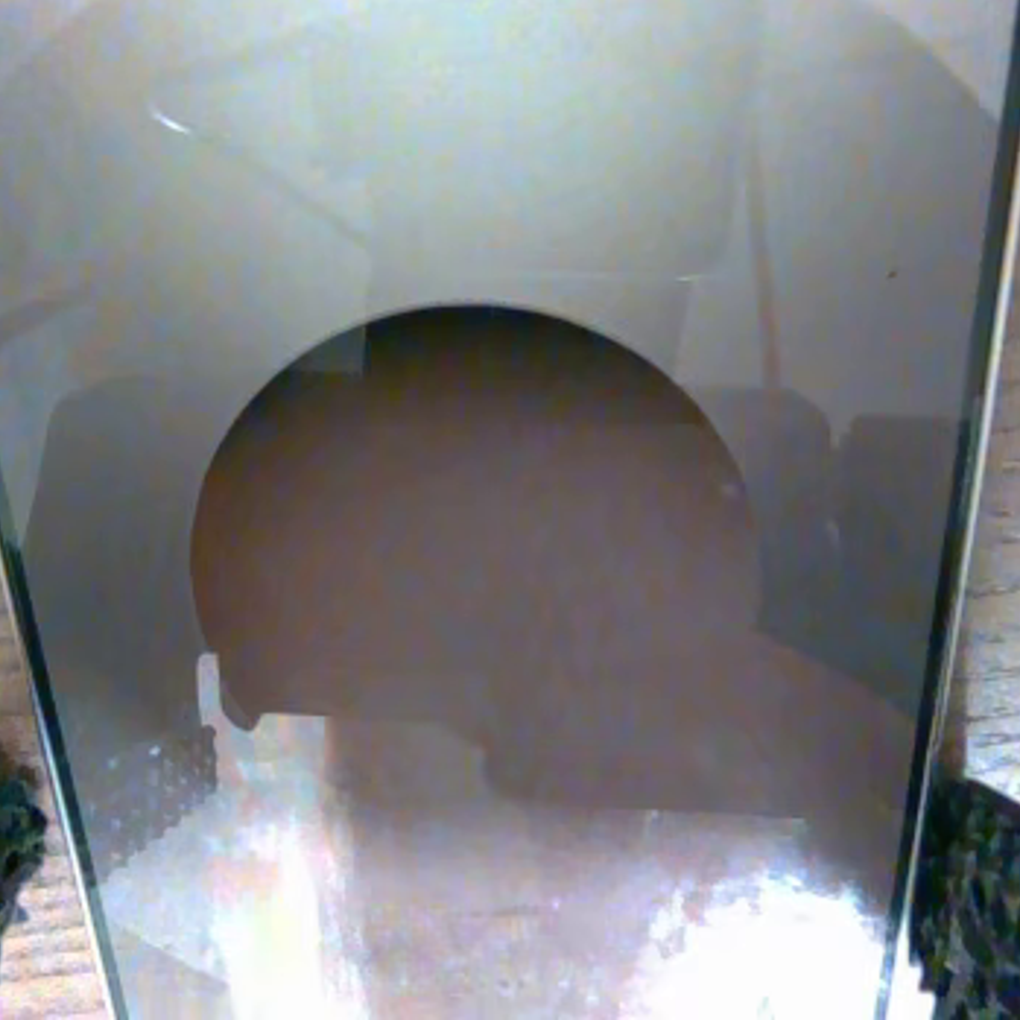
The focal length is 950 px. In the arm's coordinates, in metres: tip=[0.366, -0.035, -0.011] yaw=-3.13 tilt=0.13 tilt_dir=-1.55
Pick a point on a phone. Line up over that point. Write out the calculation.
Phone: pixel (466, 407)
Where the gripper would land: (462, 830)
Error right in the picture ≈ 0.000 m
Error up in the picture ≈ 0.046 m
Picture right, in the arm's axes = (cos(yaw), sin(yaw)) = (cos(-3.13), sin(-3.13)) = (-1.000, -0.012)
Picture up, in the arm's axes = (-sin(yaw), cos(yaw)) = (0.012, -1.000)
Move = error right * picture right + error up * picture up = 0.000 * (-1.000, -0.012) + 0.046 * (0.012, -1.000) = (0.001, -0.046) m
Goal = tip + move = (0.366, -0.035) + (0.001, -0.046) = (0.367, -0.081) m
Distance to move = sqrt(0.001^2 + (-0.046)^2) = 0.046 m
Lined up before moving (within 0.02 m)? 0.046 >= 0.02, so no
